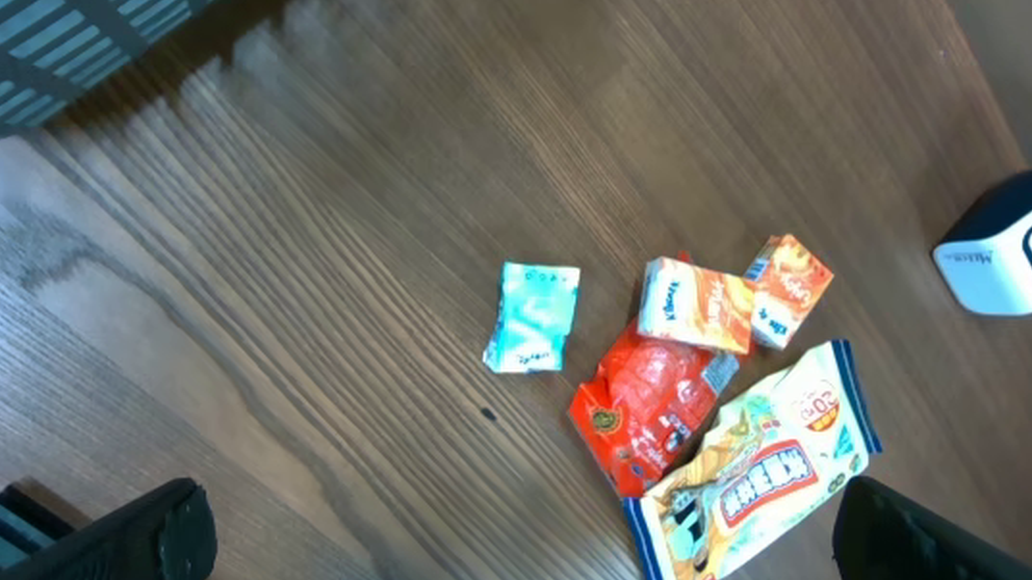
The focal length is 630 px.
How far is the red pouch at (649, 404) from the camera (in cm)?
45.1
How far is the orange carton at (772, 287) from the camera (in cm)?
47.2
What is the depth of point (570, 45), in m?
0.421
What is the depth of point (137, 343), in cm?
35.8
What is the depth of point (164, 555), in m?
0.083
